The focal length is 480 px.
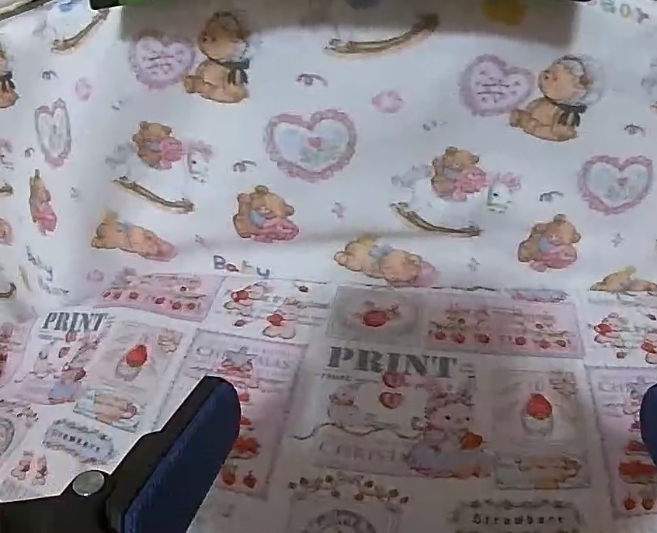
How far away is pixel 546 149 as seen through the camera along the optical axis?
0.578ft

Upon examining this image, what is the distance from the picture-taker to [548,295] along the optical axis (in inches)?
8.60

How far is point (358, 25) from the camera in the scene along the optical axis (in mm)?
154

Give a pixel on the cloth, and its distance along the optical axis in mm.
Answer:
(362, 192), 201 mm

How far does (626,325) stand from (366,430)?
0.136 metres

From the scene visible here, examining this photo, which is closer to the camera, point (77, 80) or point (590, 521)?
point (590, 521)

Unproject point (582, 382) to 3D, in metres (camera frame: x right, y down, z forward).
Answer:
(0.105, 0.051, 0.177)

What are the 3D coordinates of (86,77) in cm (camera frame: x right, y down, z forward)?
(-11.1, -7.8, 17.9)

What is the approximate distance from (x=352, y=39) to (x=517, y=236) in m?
0.115

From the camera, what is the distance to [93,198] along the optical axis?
218mm

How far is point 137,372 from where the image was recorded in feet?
0.663

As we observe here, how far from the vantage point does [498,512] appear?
0.141 m

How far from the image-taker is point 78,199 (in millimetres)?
218

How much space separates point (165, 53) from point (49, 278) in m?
0.157

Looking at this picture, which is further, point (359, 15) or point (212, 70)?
point (212, 70)

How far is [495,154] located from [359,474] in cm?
13.6

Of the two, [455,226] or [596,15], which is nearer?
[596,15]

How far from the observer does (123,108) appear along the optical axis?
0.187m
